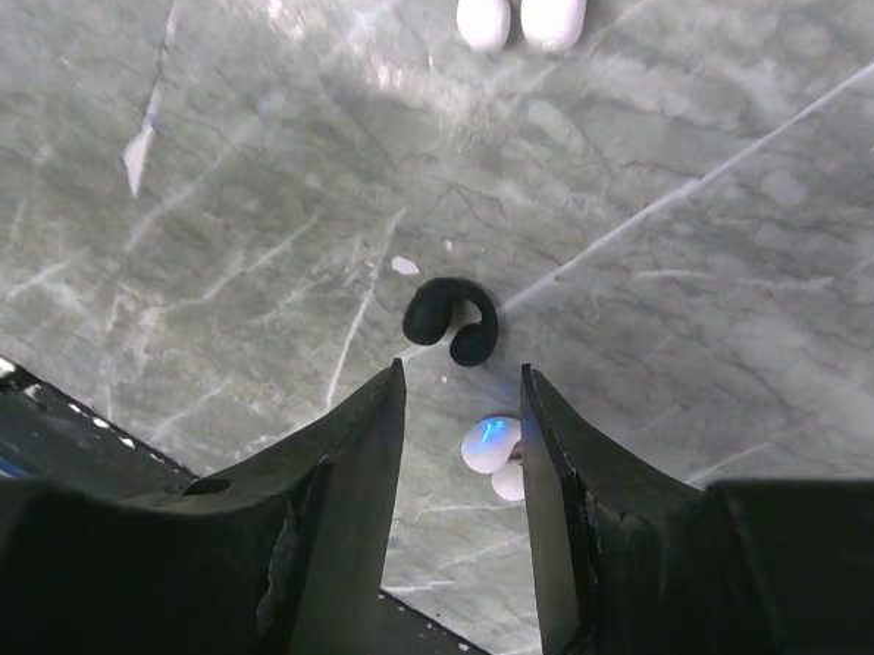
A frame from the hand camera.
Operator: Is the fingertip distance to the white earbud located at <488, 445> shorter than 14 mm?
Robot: No.
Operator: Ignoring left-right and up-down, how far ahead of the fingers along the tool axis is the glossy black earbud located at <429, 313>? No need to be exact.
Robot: The approach depth from the fingertips to the glossy black earbud located at <429, 313> is about 0.02 m.
